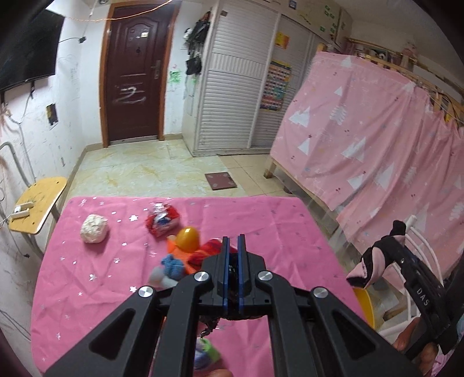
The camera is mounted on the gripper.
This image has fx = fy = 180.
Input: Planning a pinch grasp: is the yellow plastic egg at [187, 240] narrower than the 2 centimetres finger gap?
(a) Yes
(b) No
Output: (b) No
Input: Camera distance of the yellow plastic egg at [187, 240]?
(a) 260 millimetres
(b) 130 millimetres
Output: (a) 260 millimetres
